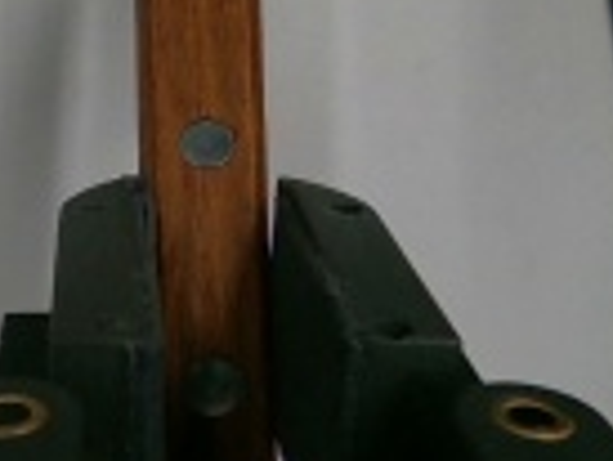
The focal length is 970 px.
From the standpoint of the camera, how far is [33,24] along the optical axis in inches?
7.12

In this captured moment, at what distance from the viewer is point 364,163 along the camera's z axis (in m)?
0.188

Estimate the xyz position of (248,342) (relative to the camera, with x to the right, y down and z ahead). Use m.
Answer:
(-0.006, 0.010, 0.091)

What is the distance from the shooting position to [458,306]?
7.17 inches

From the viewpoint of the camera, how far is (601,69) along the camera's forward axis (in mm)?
210

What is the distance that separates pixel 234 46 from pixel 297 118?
9.2 centimetres

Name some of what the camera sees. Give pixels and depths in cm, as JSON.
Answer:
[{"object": "handle", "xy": [199, 114], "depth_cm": 9.5}]

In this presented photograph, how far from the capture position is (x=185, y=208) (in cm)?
9.3

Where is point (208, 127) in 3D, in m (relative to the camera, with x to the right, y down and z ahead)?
(-0.010, -0.010, 0.094)

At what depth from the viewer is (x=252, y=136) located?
0.095 metres

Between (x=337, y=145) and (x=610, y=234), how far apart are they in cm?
5.4

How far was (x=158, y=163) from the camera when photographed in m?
0.093

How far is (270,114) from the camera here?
18.7 cm
